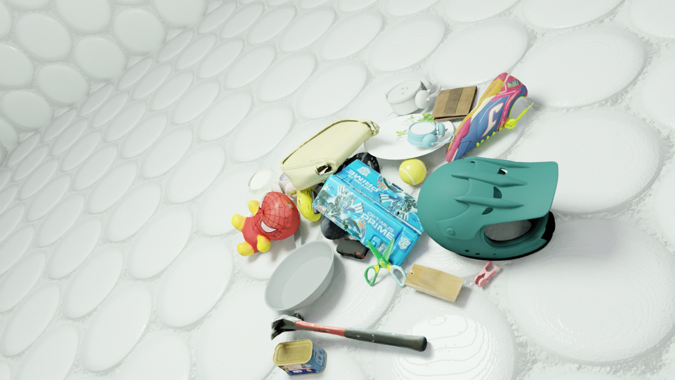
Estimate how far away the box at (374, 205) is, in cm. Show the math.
Edge pixels: (327, 179), (417, 241)
Actual size across the view ~ 24.5 cm
Size in the image = sqrt((417 - 327)**2 + (241 - 179)**2) = 109 px
Focal length ~ 480 px
Distance from the camera = focal length * actual size / size in the image = 480 * 24.5 / 109 = 107.9 cm
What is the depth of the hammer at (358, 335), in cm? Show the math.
Edge pixels: (271, 325), (426, 339)
Actual size across the view ~ 31.3 cm
Size in the image = sqrt((426 - 271)**2 + (339 - 325)**2) = 156 px
Distance from the camera = focal length * actual size / size in the image = 480 * 31.3 / 156 = 96.3 cm
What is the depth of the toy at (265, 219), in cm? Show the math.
Edge pixels: (237, 250), (299, 211)
Actual size across the view ~ 18.9 cm
Size in the image = sqrt((299 - 237)**2 + (250 - 211)**2) = 73 px
Distance from the camera = focal length * actual size / size in the image = 480 * 18.9 / 73 = 124.3 cm
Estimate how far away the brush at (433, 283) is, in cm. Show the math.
Edge pixels: (407, 274), (460, 291)
Actual size across the view ~ 11.0 cm
Size in the image = sqrt((460 - 407)**2 + (291 - 274)**2) = 56 px
Distance from the camera = focal length * actual size / size in the image = 480 * 11.0 / 56 = 94.3 cm
